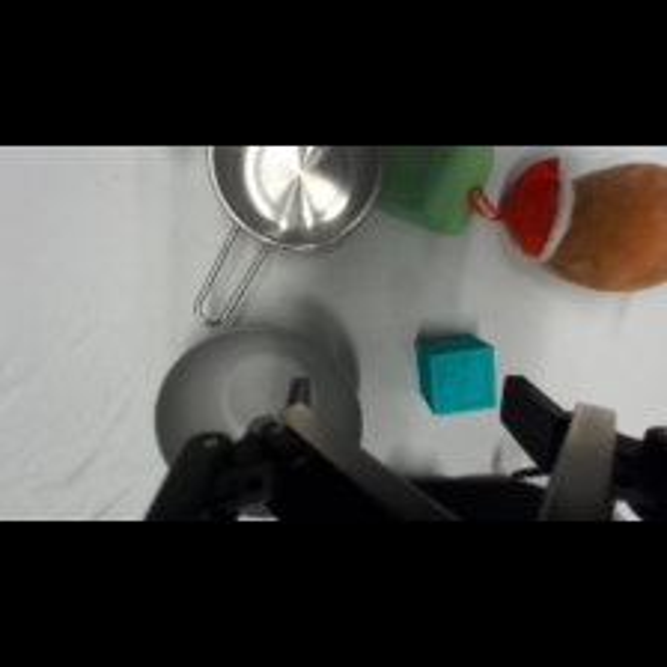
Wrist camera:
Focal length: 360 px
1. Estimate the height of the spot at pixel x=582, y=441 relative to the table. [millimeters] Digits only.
258
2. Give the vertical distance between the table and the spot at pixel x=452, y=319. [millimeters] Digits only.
0
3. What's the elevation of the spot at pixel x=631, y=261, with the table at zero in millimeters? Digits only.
76
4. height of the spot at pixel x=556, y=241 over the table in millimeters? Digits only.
60
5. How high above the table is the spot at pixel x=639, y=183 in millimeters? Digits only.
83
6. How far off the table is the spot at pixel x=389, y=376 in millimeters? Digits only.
0
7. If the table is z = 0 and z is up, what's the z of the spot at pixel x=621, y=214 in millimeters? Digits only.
80
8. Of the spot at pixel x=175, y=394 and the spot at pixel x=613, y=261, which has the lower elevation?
spot at pixel x=175, y=394
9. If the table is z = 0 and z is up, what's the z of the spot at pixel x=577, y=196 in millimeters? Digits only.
54
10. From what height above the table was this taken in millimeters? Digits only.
342
